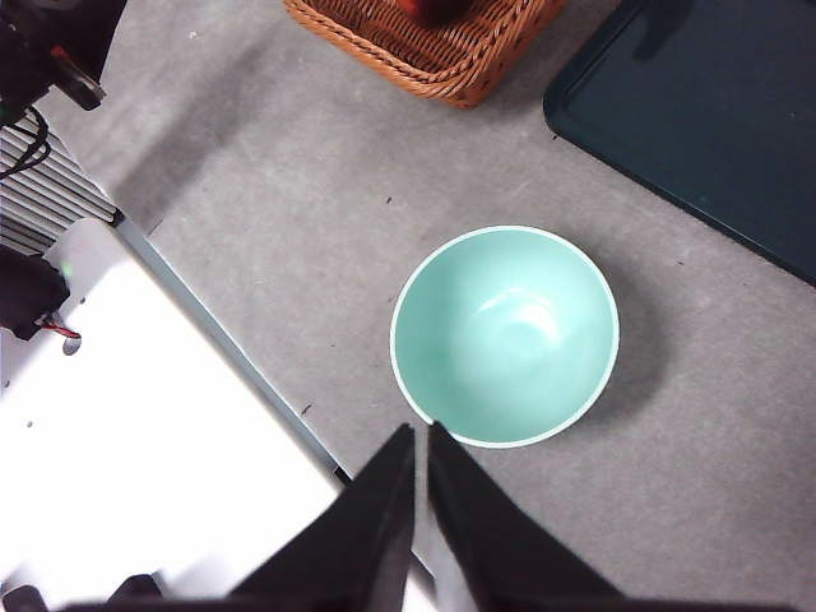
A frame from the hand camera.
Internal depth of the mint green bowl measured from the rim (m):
0.058
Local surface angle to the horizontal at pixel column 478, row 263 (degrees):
74
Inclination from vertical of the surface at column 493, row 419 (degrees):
32
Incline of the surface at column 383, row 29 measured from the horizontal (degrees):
1
